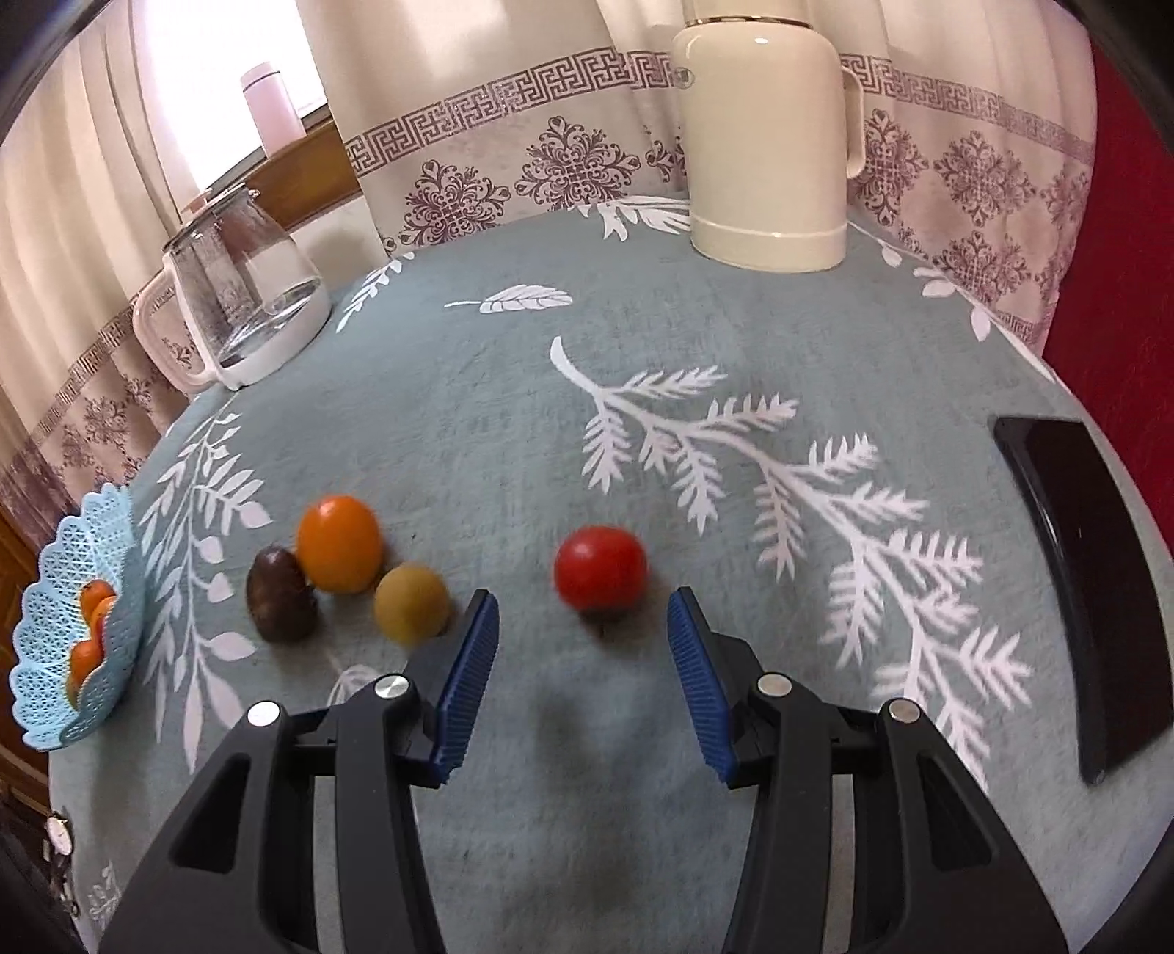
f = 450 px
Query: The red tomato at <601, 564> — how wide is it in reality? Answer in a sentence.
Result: To grasp the red tomato at <601, 564>, the gripper must open about 0.028 m.
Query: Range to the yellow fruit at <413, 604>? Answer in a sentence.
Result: The yellow fruit at <413, 604> appears at a camera distance of 0.137 m.
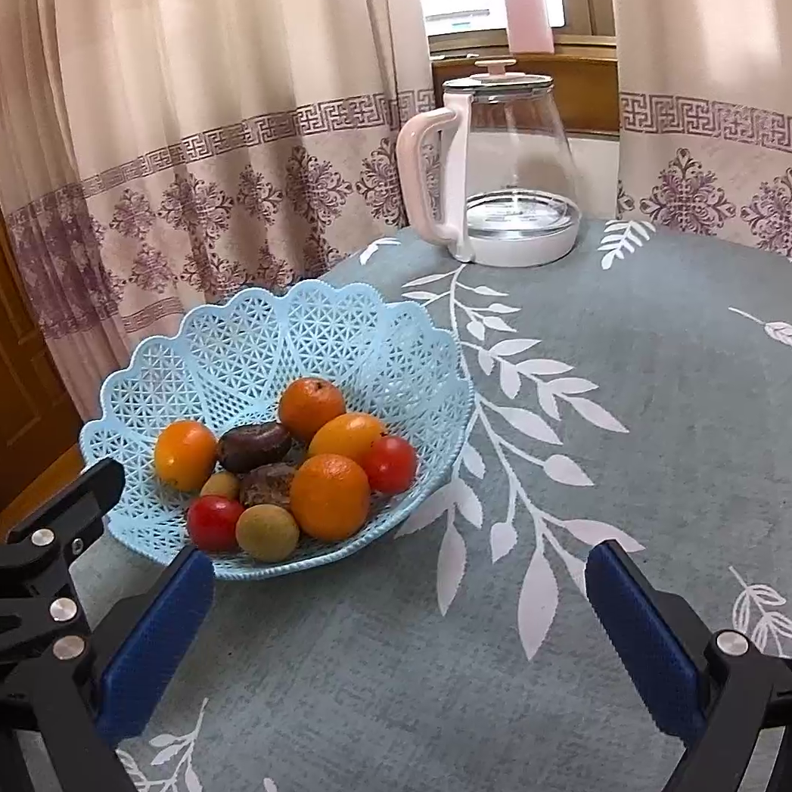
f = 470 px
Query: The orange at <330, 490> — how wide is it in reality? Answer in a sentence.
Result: To grasp the orange at <330, 490>, the gripper must open about 0.035 m.
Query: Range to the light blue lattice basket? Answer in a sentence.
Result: The light blue lattice basket appears at a camera distance of 0.306 m.
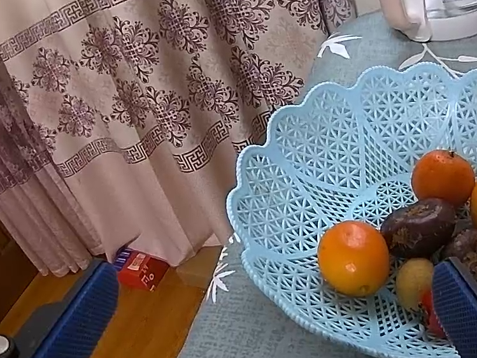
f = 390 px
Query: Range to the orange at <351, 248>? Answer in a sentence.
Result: The orange at <351, 248> appears at a camera distance of 0.187 m.
